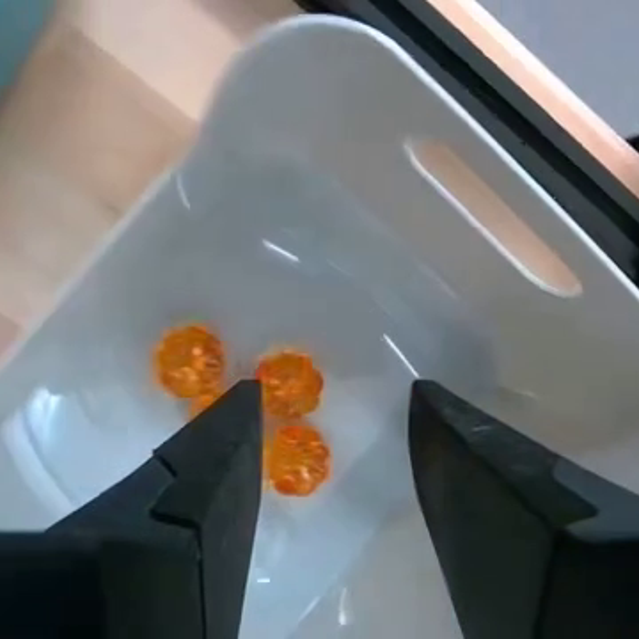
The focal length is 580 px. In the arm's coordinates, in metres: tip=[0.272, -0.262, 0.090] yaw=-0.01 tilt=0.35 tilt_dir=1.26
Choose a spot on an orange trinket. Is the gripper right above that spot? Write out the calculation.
Orange trinket: at (293, 455)
Spot straight below the gripper: (298, 365)
Gap right in the image ≈ -0.001 m
Gap up in the image ≈ -0.031 m
Image right, in the arm's axes = (cos(yaw), sin(yaw)) = (cos(-0.01), sin(-0.01)) = (1.000, -0.010)
Image up, in the arm's axes = (-sin(yaw), cos(yaw)) = (0.010, 1.000)
Move = gap right × image right + gap up × image up = -0.001 × (1.000, -0.010) + (-0.031) × (0.010, 1.000) = (-0.001, -0.031) m
Goal = tip + move = (0.272, -0.262) + (-0.001, -0.031) = (0.271, -0.293) m
Length of the move = √((-0.001)² + (-0.031)²) = 0.031 m
Lined up (within 0.02 m)? 0.031 ≥ 0.02, so no
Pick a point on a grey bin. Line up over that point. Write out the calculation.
Grey bin: at (565, 380)
Spot straight below the gripper: (298, 365)
Gap right in the image ≈ 0.075 m
Gap up in the image ≈ -0.002 m
Image right, in the arm's axes = (cos(yaw), sin(yaw)) = (cos(-0.01), sin(-0.01)) = (1.000, -0.010)
Image up, in the arm's axes = (-sin(yaw), cos(yaw)) = (0.010, 1.000)
Move = gap right × image right + gap up × image up = 0.075 × (1.000, -0.010) + (-0.002) × (0.010, 1.000) = (0.075, -0.003) m
Goal = tip + move = (0.272, -0.262) + (0.075, -0.003) = (0.347, -0.265) m
Length of the move = √(0.075² + (-0.003)²) = 0.075 m
Lined up before the move (within 0.02 m)? 0.075 ≥ 0.02, so no
